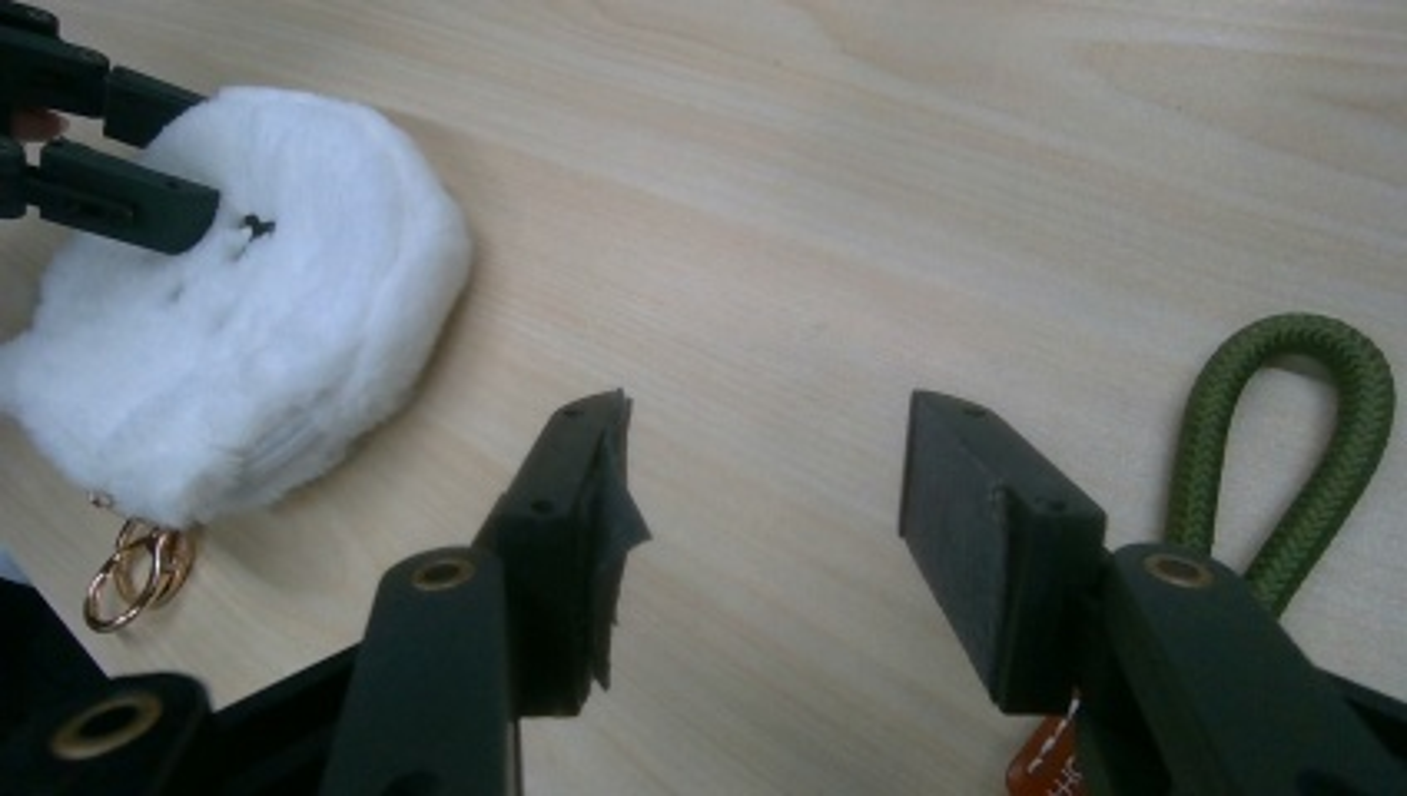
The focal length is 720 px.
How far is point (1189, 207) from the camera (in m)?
0.143
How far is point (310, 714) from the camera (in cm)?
6.3
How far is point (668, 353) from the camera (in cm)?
18.0
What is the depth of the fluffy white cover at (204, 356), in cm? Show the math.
True size ≈ 14.0 cm
Endpoints: (89, 490), (401, 132)
Apparent size = √((401 - 89)² + (490 - 132)²) = 475 px
Depth = focal length · true size / apparent size = 720 · 14.0 / 475 = 21.2 cm
